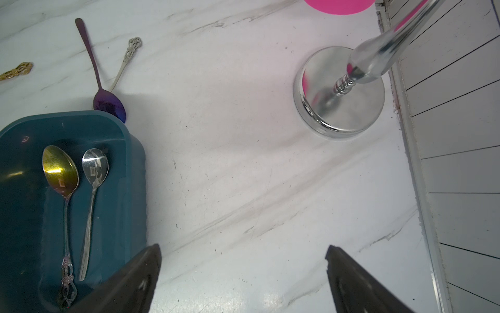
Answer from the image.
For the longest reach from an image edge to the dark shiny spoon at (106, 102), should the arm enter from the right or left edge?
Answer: right
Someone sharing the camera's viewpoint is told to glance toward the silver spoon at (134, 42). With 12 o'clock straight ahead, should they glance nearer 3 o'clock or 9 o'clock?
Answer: 9 o'clock
